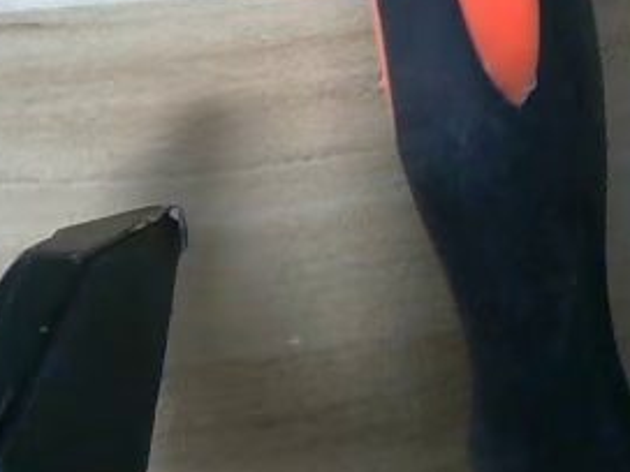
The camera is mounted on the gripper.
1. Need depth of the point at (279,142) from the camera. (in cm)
11.6
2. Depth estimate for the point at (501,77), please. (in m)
0.090
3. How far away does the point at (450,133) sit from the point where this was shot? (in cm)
9.2
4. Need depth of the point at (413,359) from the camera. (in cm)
10.7
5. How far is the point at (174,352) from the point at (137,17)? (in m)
0.045
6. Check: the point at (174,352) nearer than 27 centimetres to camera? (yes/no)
yes
